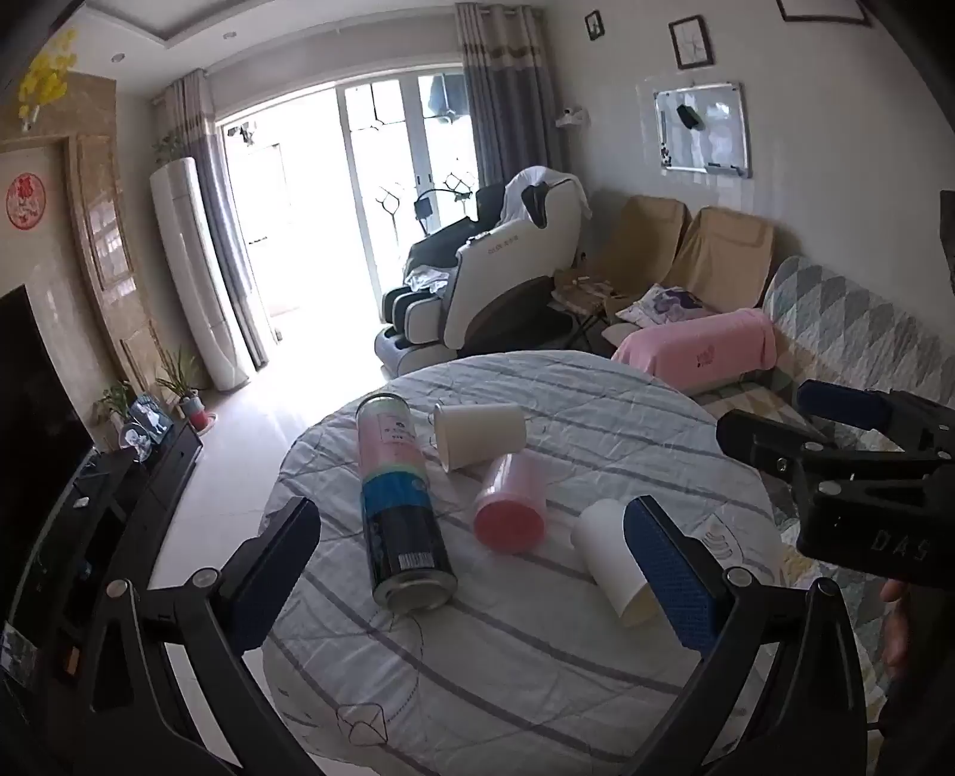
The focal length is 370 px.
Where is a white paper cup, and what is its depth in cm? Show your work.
Position in the image: (469, 432)
Edge pixels: (477, 405), (483, 460)
Span in pixels = sqrt((483 - 477)^2 + (460 - 405)^2) = 55 px
Physical span: about 5.6 cm
Distance = focal length * physical span / span in pixels = 370 * 5.6 / 55 = 37.7 cm
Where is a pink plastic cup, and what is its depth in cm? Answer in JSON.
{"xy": [512, 502], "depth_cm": 26.9}
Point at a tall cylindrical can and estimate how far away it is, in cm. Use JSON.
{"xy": [409, 564], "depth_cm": 22.8}
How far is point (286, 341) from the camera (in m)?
2.804
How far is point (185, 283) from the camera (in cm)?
179.5
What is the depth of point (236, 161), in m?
2.163
